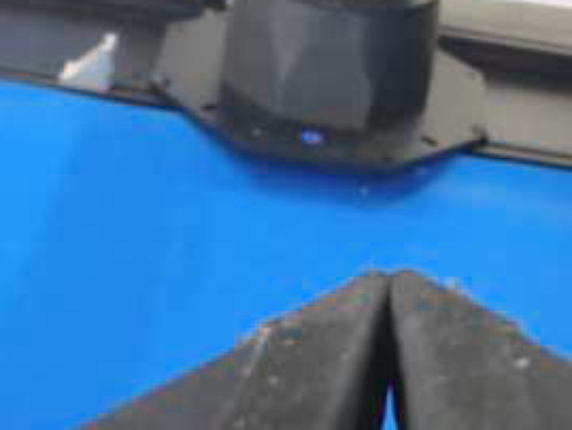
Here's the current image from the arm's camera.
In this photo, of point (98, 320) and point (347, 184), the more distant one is point (347, 184).
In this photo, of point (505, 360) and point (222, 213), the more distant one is point (222, 213).
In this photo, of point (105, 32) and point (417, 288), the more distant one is point (105, 32).
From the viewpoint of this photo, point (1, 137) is 0.752m away.
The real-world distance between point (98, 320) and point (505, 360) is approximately 0.525m.
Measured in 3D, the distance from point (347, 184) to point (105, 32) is 0.216m.
